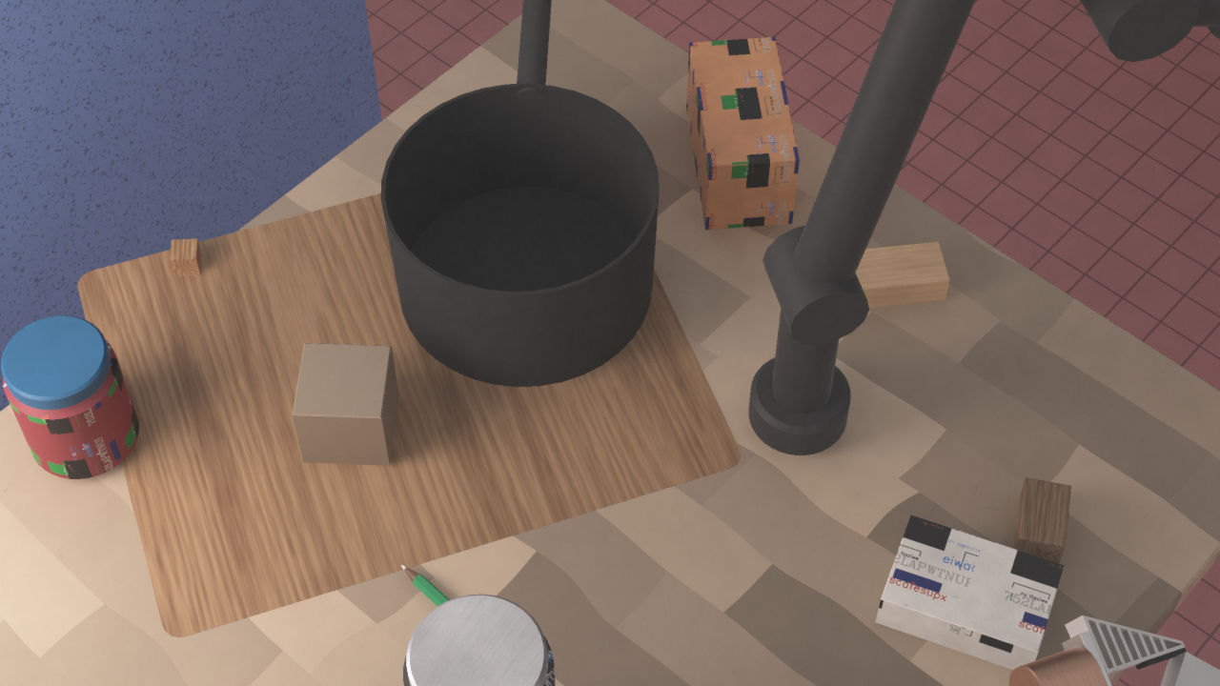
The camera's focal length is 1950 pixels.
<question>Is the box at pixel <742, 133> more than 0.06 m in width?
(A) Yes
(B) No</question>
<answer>(A)</answer>
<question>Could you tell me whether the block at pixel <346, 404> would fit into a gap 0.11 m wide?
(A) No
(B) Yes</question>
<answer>(B)</answer>
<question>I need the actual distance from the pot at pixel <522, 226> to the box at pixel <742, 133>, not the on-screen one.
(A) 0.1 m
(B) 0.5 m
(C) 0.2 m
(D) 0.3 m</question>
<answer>(C)</answer>
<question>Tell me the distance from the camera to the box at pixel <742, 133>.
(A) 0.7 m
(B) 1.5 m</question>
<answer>(B)</answer>
